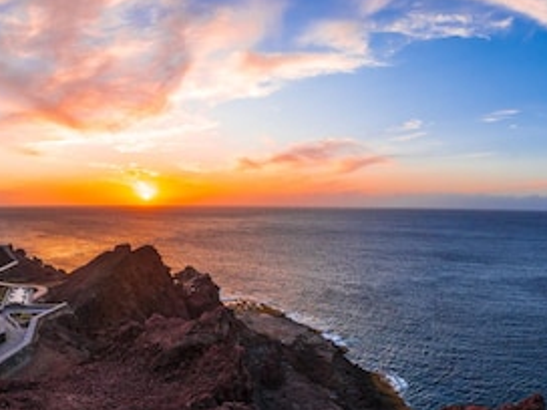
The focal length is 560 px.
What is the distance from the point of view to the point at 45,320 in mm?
28162

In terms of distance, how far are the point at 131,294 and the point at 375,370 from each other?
16.0m

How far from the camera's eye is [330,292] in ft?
213

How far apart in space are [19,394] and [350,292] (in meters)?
52.9

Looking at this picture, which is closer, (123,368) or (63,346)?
(123,368)

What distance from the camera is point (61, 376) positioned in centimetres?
1857

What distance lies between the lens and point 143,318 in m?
35.8

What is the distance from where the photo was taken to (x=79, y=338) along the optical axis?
28.8 meters

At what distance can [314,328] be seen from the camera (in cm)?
4739

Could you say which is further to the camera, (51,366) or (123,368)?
(51,366)

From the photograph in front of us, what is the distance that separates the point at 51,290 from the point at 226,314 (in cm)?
2141

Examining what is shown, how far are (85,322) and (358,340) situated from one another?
70.9ft

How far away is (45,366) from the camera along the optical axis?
940 inches

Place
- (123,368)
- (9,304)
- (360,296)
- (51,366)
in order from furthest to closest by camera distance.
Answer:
(360,296)
(9,304)
(51,366)
(123,368)

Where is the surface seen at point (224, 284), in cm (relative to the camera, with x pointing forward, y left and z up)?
(6949, 639, -975)

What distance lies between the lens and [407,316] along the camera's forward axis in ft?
175

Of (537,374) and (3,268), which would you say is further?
(3,268)

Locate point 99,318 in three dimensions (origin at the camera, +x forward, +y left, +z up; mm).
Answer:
(33214, 10652, -7028)

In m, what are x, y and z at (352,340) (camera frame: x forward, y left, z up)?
(44.74, -5.37, -10.09)

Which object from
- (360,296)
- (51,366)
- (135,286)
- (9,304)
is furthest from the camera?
(360,296)

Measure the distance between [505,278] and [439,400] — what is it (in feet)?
171

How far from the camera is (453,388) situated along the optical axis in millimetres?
34954

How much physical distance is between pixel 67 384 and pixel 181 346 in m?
4.17
